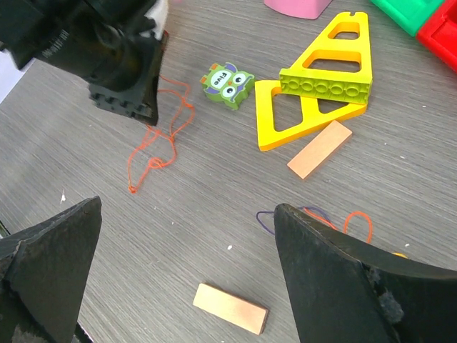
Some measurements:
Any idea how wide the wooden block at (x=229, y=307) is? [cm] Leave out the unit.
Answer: 2.6
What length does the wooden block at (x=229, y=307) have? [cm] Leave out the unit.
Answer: 7.6
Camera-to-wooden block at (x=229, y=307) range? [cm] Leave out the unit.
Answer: 31.7
